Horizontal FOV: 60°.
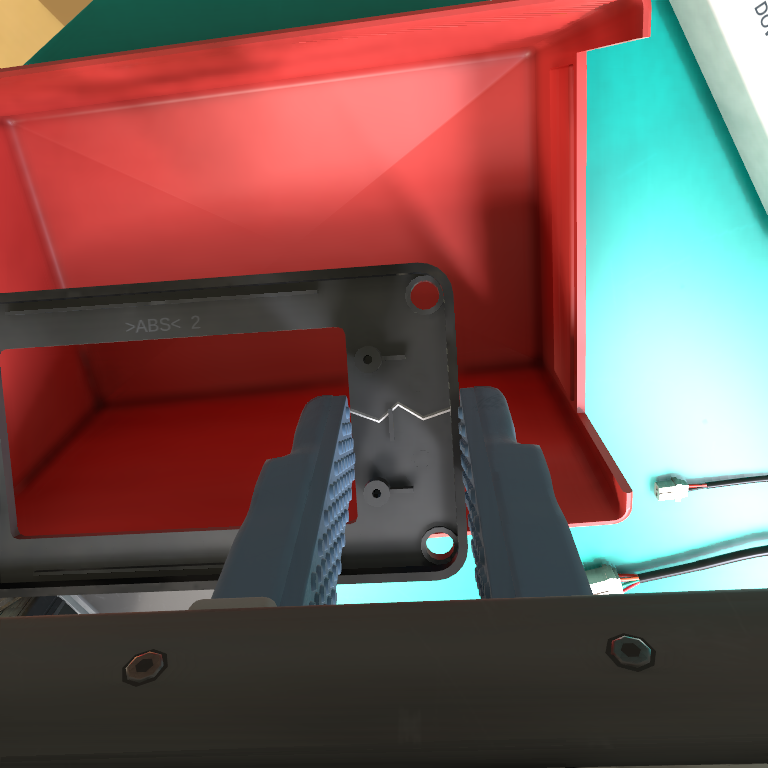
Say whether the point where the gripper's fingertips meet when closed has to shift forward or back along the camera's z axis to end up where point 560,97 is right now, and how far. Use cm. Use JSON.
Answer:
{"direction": "forward", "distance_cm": 6.2}

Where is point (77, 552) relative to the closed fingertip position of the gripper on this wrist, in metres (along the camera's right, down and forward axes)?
(-0.086, 0.034, 0.009)

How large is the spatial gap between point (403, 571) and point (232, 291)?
0.082m

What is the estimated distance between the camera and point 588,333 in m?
0.314

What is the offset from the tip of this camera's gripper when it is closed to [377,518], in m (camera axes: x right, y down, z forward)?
(-0.007, 0.023, 0.003)

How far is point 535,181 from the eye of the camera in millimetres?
282

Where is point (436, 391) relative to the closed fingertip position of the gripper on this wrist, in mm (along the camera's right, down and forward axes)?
(8, -9, -1)

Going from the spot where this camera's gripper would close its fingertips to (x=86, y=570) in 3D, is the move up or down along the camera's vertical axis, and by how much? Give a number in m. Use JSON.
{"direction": "down", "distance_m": 0.038}

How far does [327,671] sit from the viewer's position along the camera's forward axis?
0.221 ft

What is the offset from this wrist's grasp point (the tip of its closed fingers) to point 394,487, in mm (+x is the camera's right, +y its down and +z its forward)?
(-3, 15, 1)

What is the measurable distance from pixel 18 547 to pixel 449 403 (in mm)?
119

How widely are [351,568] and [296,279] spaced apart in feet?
0.242

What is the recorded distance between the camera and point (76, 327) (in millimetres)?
168

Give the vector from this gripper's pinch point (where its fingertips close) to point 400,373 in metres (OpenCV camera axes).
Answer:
(-0.001, -0.013, 0.000)

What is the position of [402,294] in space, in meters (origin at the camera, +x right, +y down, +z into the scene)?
(0.005, -0.022, 0.162)

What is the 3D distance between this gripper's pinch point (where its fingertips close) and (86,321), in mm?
85

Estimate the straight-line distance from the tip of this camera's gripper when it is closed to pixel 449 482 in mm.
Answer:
18

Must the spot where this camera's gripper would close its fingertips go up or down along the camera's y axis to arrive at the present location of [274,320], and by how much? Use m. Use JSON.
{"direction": "up", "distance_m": 0.026}

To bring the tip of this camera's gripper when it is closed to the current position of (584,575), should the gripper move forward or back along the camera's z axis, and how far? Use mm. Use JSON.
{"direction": "back", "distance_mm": 68}

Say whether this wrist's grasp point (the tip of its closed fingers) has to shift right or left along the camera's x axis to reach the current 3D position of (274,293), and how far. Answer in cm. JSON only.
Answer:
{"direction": "left", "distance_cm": 3.2}
